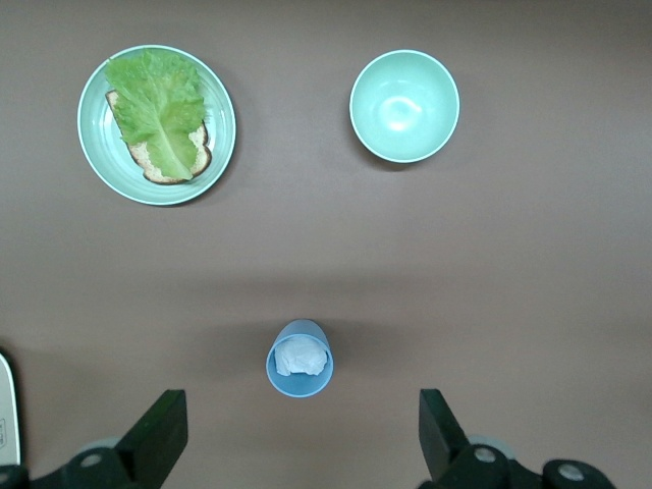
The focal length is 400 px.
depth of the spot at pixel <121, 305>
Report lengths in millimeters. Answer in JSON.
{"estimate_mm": 553}

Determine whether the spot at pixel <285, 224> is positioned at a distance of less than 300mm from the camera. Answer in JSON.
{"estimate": false}

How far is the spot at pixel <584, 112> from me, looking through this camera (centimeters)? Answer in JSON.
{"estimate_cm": 54.0}

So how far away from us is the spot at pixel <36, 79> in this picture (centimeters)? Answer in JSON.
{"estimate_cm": 51.3}

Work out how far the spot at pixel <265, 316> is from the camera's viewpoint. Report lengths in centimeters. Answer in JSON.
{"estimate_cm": 56.1}

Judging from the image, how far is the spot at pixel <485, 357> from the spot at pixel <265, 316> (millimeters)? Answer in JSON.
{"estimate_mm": 327}

